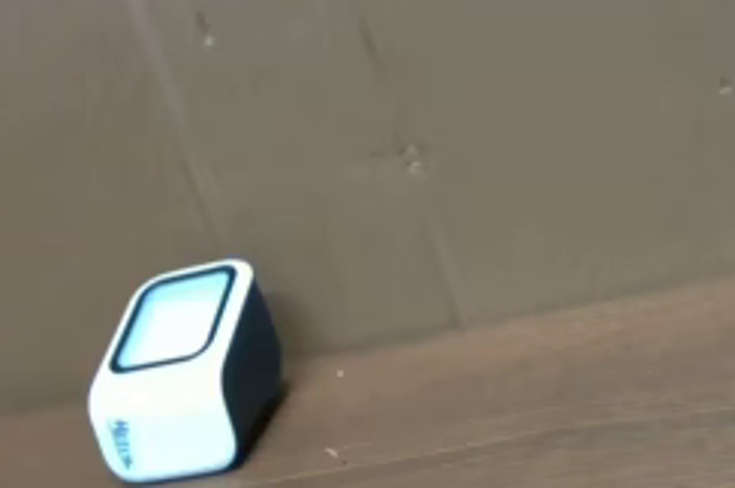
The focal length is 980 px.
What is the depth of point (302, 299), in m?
0.682
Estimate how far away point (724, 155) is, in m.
0.583
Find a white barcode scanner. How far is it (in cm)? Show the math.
Pixel: (188, 381)
Endpoints: (91, 393), (279, 353)
Size in pixels = √((279 − 91)² + (393 − 353)²) = 192 px
Physical size ≈ 11.7 cm
Depth = focal length × physical size / size in pixels = 980 × 11.7 / 192 = 59.7 cm
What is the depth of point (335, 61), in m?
0.599
